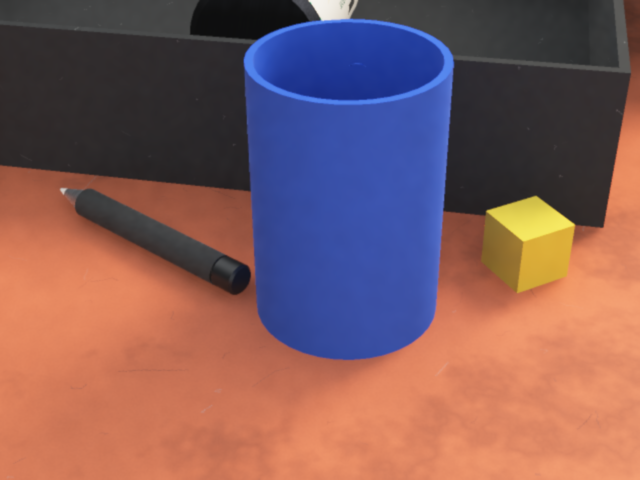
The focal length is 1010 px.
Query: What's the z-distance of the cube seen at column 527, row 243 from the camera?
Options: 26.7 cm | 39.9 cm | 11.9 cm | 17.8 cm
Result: 39.9 cm
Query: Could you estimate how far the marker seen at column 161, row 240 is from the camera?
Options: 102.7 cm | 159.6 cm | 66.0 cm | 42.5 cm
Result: 42.5 cm
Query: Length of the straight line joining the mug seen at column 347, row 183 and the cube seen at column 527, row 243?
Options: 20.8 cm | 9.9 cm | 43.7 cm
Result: 9.9 cm
